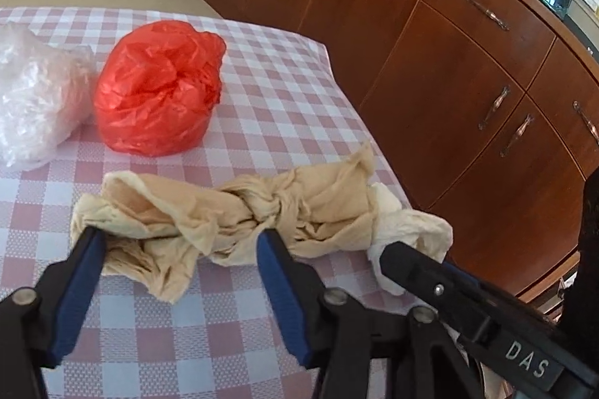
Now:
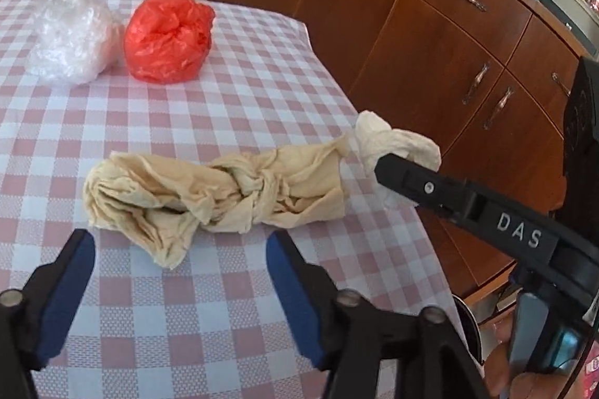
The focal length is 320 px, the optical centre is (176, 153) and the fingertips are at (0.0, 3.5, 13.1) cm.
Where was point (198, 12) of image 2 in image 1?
[205, 53]
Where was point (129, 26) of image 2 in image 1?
[100, 81]
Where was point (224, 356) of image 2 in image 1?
out of view
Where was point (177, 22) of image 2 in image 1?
[173, 73]
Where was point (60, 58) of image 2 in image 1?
out of view
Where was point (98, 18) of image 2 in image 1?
[46, 77]
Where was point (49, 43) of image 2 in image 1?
out of view
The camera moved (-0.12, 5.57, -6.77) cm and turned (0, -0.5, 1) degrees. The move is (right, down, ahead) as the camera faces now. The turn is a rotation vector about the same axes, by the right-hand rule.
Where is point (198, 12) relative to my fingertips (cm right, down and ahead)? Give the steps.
Match in image 1: (205, 53)
Lens distortion: too large to triangulate
Depth ≈ 22.9 cm
Right of the camera ≈ 1.7 cm
Down from the camera ≈ -10.8 cm
From the fingertips = (right, down, depth) - fingertips = (1.7, -10.8, 22.9) - (0.0, 3.5, 13.1) = (1.7, -14.3, 9.8) cm
Would closing now pinch that exact spot? no
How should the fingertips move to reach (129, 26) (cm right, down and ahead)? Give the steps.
Match in image 1: (100, 81)
Lens distortion: too large to triangulate
Depth ≈ 20.8 cm
Right of the camera ≈ -3.3 cm
Down from the camera ≈ -8.8 cm
From the fingertips = (right, down, depth) - fingertips = (-3.3, -8.8, 20.8) - (0.0, 3.5, 13.1) = (-3.3, -12.3, 7.7) cm
Would closing now pinch that exact spot? no
